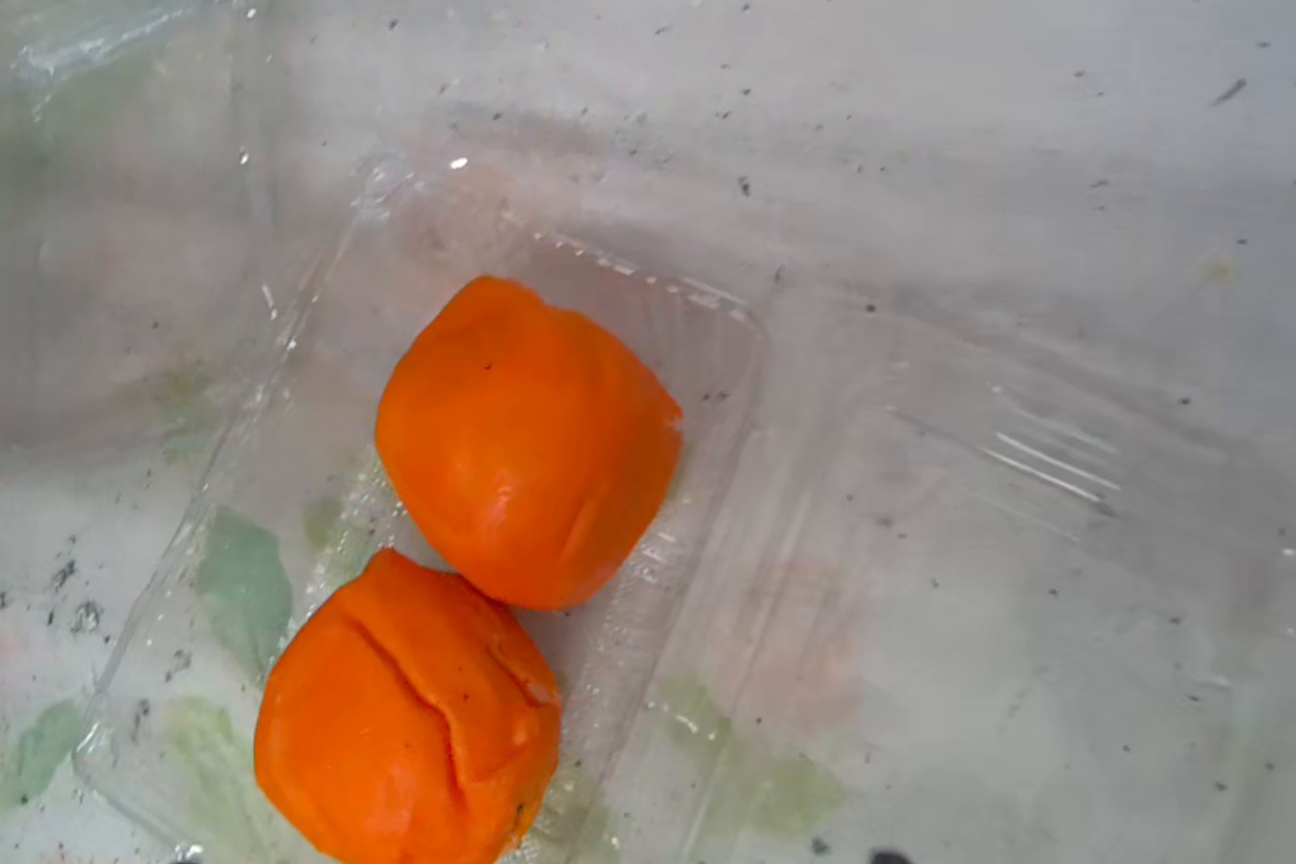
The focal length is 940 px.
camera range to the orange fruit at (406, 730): 21.2 centimetres
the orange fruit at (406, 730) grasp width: 6.9 centimetres
